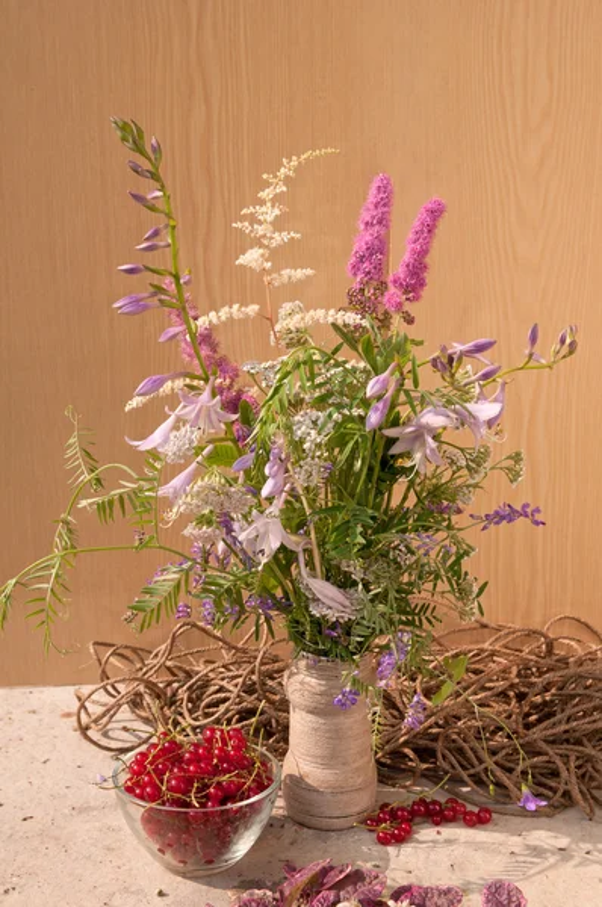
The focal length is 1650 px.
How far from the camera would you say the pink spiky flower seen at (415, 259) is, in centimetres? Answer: The pink spiky flower seen at (415, 259) sits about 111.7 centimetres away.
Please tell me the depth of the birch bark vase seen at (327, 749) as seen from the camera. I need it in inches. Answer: About 46.7 inches.
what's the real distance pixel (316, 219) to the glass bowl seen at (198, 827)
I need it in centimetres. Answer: I get 55.5 centimetres.
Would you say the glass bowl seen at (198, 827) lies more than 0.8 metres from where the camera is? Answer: yes
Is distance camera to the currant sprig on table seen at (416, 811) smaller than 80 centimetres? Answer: no
